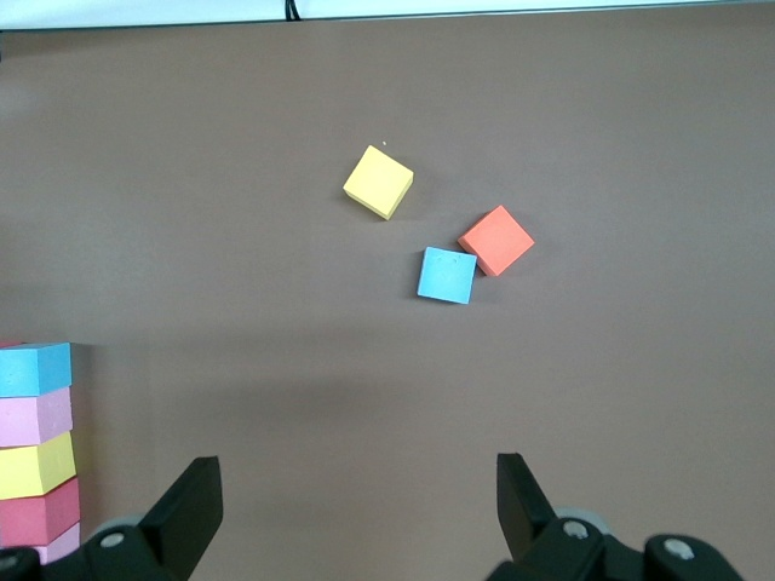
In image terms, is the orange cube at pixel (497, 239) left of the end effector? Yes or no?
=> No.
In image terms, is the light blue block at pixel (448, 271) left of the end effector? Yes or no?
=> No.
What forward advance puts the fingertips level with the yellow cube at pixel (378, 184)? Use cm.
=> About 40.7 cm.
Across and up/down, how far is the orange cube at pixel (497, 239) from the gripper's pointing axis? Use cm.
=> 14.0 cm to the right / 7.7 cm up.
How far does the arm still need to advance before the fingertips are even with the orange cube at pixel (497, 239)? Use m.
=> About 0.400 m.
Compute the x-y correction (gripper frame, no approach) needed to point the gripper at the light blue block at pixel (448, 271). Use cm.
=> 8.4 cm to the right / 3.8 cm up.
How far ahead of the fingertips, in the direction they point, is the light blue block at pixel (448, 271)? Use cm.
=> About 40.0 cm.
